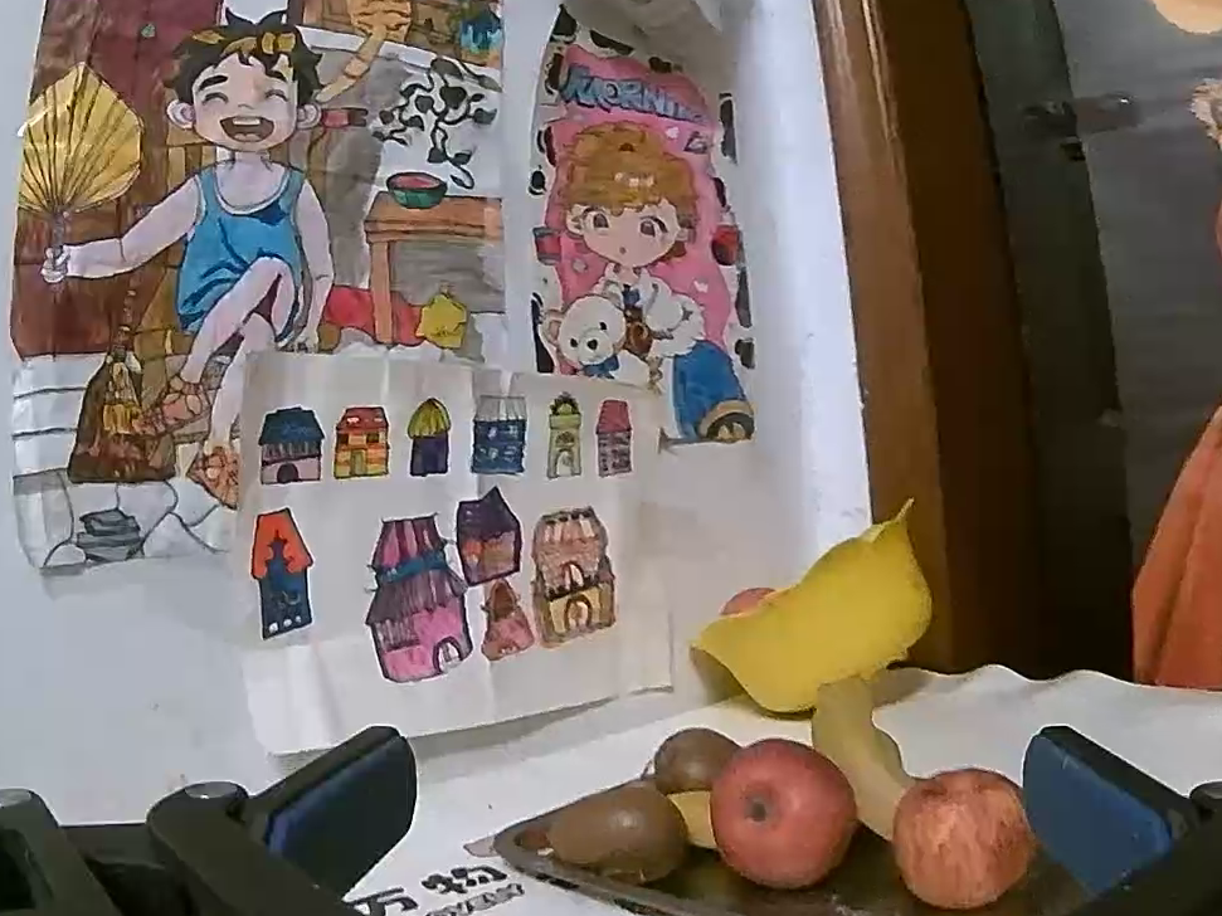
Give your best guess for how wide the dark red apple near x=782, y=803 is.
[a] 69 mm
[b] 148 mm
a
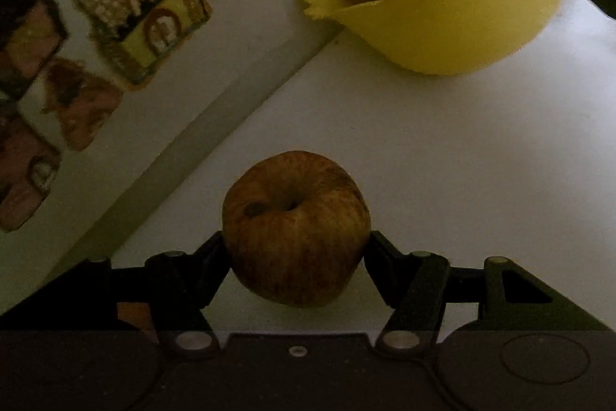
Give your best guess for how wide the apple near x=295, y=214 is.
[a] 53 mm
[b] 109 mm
a
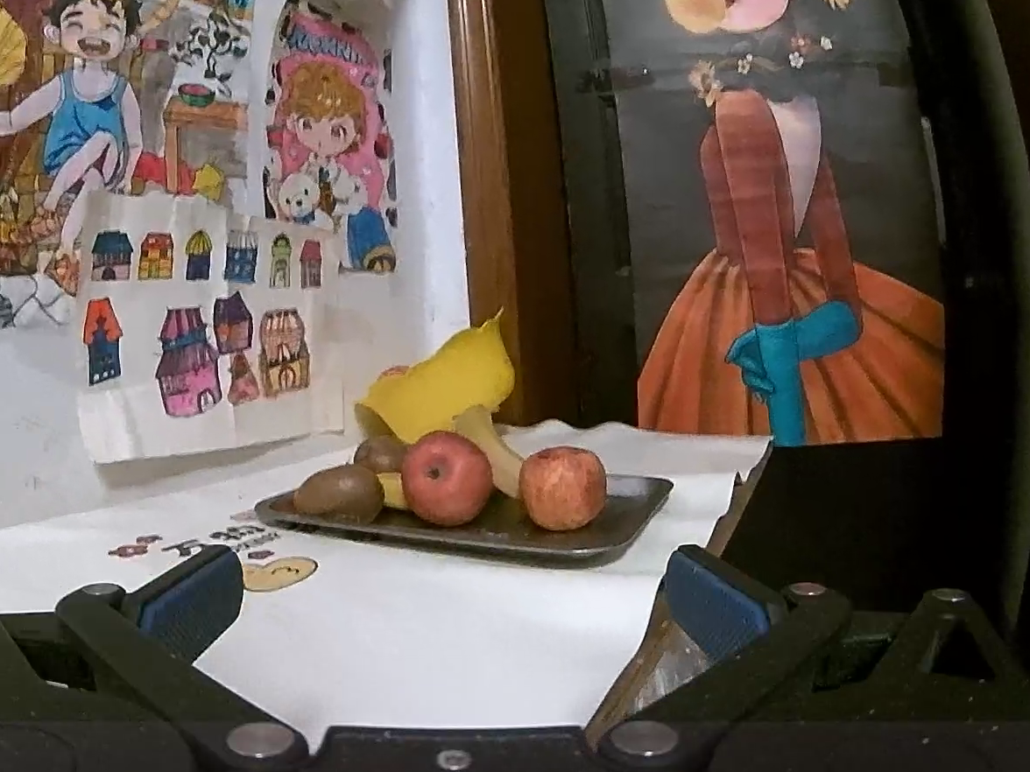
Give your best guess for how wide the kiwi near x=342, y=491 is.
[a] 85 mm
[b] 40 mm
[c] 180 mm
b
